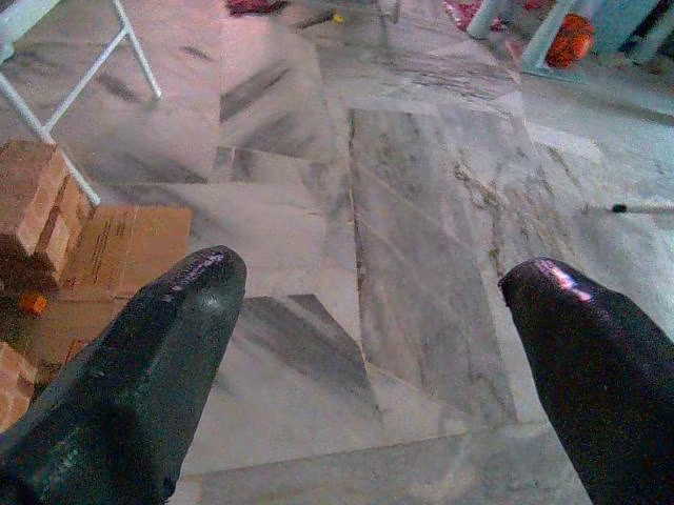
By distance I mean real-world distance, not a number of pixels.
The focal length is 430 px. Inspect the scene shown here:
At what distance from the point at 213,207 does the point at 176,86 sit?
462 millimetres

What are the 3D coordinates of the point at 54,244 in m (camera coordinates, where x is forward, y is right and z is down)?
(0.736, -0.493, -0.005)

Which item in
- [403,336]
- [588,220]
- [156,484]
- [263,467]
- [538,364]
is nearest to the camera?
[156,484]

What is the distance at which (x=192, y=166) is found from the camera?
1.04 m

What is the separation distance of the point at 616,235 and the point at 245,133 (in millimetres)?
1068

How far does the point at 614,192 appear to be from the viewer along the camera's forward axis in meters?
1.32

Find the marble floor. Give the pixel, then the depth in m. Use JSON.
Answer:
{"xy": [421, 210], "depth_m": 1.100}

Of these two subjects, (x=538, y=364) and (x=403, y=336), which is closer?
(x=538, y=364)

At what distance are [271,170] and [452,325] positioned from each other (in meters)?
0.57

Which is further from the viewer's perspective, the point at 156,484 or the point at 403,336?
the point at 403,336

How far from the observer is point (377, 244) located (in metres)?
1.01

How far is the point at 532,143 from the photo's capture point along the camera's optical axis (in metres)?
1.38

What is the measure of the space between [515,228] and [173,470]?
1.17m

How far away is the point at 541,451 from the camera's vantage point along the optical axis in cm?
80.5

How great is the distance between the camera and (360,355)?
0.85 metres

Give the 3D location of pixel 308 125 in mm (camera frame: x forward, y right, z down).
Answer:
(1210, -87, -346)

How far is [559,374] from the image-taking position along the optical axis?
0.263ft

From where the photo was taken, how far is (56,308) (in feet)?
2.55
